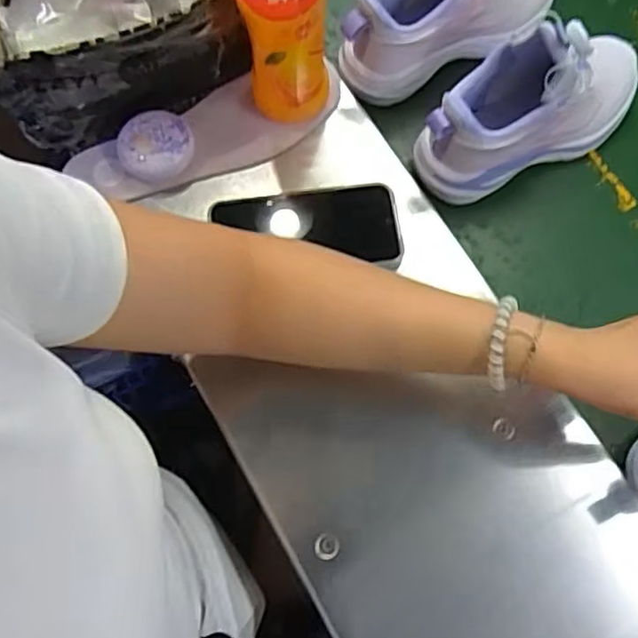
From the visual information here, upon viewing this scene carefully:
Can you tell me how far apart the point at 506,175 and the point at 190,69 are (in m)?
0.278

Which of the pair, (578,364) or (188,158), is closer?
(578,364)

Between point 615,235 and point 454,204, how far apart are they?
0.481 ft

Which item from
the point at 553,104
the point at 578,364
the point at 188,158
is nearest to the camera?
the point at 578,364

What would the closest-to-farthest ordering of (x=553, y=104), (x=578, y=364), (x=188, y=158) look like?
(x=578, y=364)
(x=553, y=104)
(x=188, y=158)

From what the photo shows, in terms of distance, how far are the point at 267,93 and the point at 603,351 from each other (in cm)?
33.4

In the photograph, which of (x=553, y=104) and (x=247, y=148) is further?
(x=247, y=148)

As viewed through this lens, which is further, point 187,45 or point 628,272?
point 628,272

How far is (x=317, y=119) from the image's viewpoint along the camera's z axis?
0.549 meters

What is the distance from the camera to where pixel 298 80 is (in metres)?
0.497

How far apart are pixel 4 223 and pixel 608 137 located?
1.673 feet

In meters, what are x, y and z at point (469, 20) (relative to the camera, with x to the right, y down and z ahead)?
(0.134, -0.262, 0.535)

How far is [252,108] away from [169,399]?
0.260 metres

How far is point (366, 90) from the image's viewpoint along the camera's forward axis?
0.569 m

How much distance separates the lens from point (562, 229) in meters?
0.549

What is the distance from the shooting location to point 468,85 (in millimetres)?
503

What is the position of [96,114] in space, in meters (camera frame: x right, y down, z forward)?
(-0.173, -0.165, 0.514)

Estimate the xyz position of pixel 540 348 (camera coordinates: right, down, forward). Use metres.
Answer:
(0.135, 0.016, 0.371)

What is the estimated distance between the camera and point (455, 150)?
507mm

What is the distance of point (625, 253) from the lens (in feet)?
1.759

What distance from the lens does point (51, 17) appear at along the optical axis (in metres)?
0.527

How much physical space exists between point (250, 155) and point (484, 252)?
0.220 meters

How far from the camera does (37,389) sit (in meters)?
0.261
